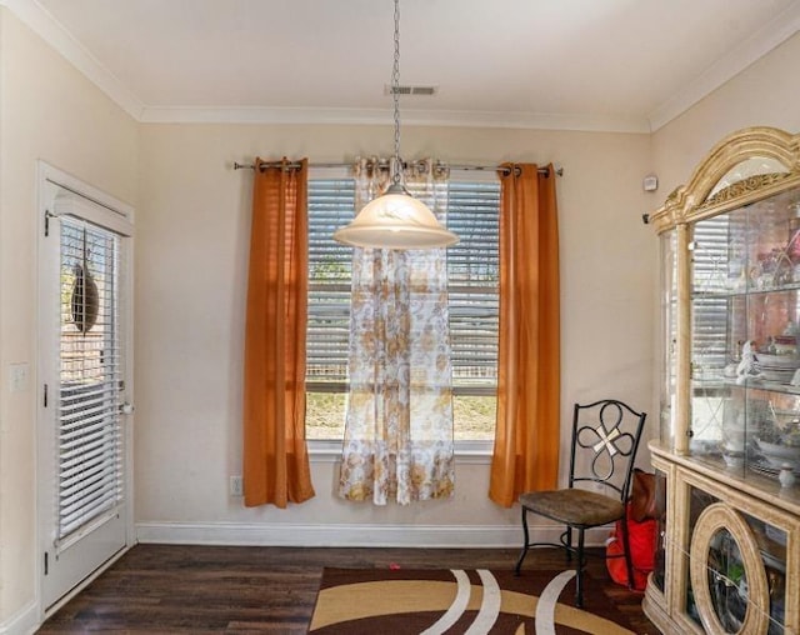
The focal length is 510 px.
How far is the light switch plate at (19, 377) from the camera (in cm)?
231.1
